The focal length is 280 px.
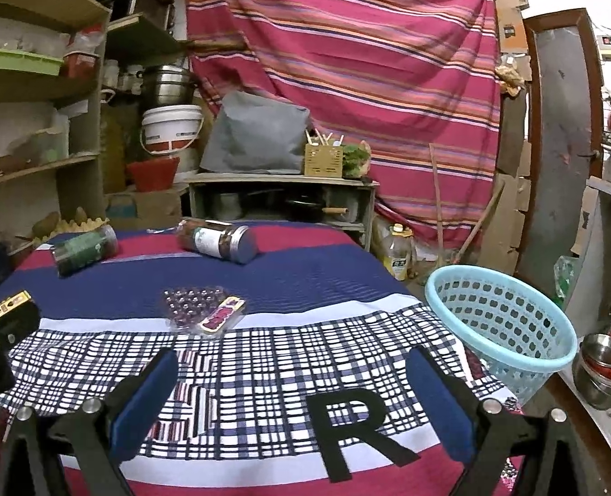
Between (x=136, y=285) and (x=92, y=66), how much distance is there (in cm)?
94.9

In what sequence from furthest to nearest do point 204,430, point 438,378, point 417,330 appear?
1. point 417,330
2. point 204,430
3. point 438,378

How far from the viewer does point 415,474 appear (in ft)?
0.411

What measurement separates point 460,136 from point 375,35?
2.533 ft

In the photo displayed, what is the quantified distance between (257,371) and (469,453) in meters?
0.191

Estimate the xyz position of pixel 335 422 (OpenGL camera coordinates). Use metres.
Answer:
(0.023, -0.125, -0.171)

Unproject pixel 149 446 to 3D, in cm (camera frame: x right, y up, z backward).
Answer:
(-10.5, -13.4, -13.1)

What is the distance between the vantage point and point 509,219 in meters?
1.482

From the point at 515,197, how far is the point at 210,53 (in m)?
2.022

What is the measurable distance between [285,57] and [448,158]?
1.082 meters

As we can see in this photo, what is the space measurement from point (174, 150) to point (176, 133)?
0.083m

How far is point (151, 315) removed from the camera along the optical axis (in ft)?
0.911

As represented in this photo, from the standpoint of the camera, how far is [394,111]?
1.335 metres

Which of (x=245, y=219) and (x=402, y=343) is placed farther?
(x=245, y=219)

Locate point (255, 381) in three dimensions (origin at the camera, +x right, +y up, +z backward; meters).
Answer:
(-0.040, -0.108, -0.204)

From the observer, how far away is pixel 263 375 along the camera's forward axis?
21.1 cm

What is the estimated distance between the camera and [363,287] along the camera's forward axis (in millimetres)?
352

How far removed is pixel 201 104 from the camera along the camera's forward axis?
1240 millimetres

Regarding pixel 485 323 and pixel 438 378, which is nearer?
pixel 438 378

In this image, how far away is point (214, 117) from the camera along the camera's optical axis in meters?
1.281

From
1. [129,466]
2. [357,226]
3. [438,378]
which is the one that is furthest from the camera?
[357,226]

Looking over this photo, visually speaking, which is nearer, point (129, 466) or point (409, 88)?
point (129, 466)

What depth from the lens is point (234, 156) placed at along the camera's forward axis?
3.747 feet
